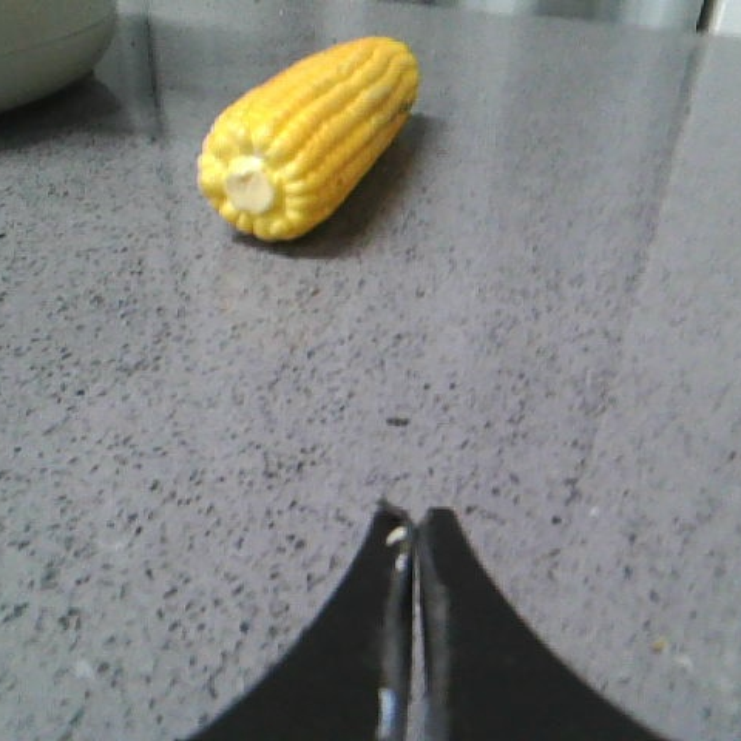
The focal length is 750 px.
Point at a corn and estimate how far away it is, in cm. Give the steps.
Position in the image: (286, 153)
Edge pixels: (266, 83), (360, 177)
Size in pixels = sqrt((360 - 266)**2 + (177 - 83)**2) = 133 px
Physical size ~ 4.6 cm
Depth = focal length * physical size / size in pixels = 750 * 4.6 / 133 = 25.9 cm
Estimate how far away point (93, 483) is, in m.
0.178
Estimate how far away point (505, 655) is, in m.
0.074
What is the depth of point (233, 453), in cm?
18.9
